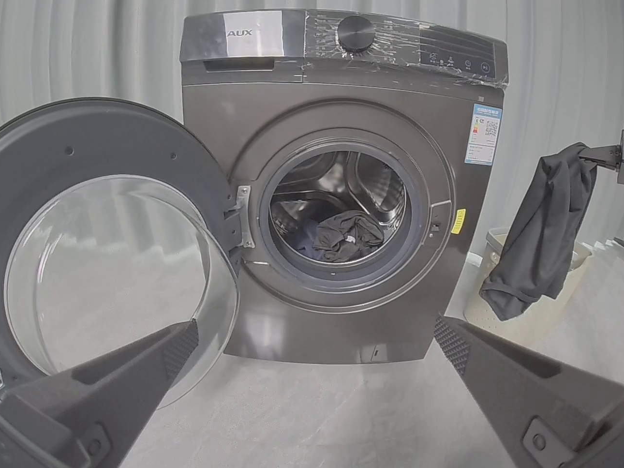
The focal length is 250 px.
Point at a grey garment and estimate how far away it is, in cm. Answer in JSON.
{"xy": [348, 234], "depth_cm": 69.7}
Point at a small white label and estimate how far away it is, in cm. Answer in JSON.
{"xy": [486, 118], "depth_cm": 39.6}
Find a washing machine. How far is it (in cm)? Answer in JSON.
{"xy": [128, 196], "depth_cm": 26.0}
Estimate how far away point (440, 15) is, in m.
0.773
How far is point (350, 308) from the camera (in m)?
0.553
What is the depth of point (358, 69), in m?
0.375
